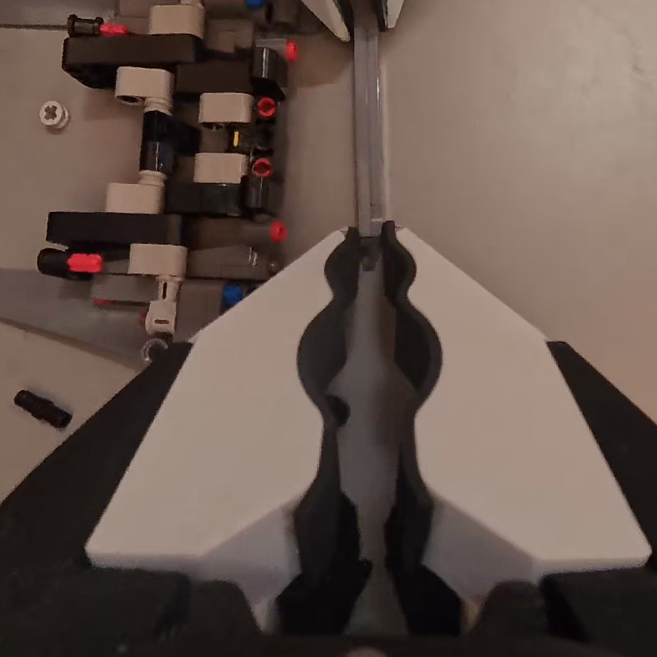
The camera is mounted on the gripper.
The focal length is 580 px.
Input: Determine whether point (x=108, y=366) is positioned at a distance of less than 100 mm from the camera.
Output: Nope
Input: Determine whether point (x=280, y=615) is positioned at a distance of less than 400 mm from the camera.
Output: Yep
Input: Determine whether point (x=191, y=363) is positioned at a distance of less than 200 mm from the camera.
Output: Yep
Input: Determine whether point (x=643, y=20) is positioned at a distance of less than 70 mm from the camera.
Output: Nope
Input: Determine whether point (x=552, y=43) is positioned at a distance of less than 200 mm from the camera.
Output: Yep
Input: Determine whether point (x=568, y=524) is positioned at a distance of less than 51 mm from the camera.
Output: Nope
